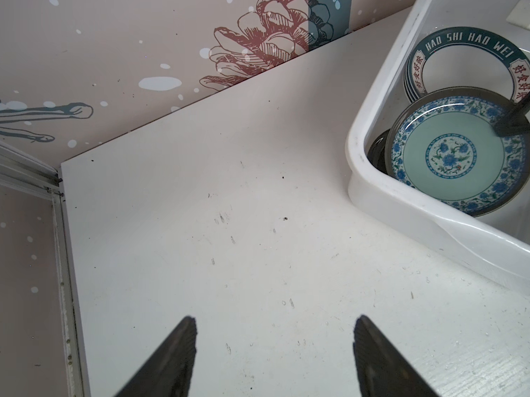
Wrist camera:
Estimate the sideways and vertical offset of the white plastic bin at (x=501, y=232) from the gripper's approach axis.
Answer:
Right: 18.4 cm; down: 2.5 cm
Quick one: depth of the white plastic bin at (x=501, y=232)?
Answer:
19.0 cm
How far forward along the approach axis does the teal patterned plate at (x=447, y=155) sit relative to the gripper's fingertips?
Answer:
21.9 cm
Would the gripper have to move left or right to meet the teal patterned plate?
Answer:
Right
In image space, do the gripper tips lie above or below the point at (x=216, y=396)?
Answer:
Above
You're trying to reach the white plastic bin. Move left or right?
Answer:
Right
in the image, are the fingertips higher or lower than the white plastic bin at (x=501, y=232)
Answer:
Lower
